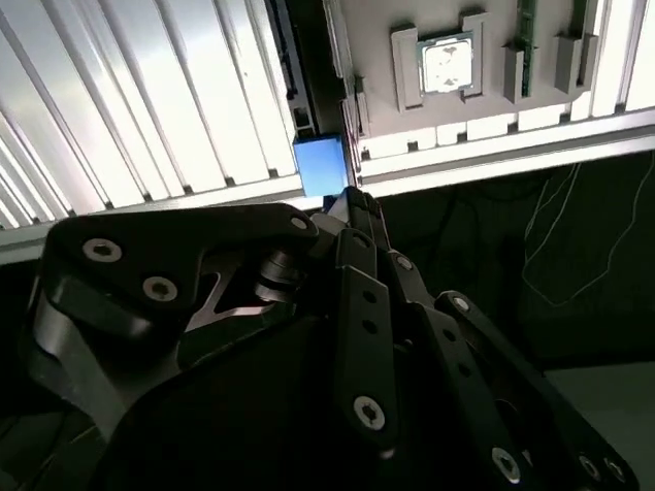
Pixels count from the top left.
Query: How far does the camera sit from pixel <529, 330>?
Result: 63.4 inches
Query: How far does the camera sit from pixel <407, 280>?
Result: 4.8 inches
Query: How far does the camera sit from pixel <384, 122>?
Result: 12.5 inches
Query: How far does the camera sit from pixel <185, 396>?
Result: 2.5 inches
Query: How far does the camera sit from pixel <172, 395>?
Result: 2.4 inches
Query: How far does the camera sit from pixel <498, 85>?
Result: 11.6 inches
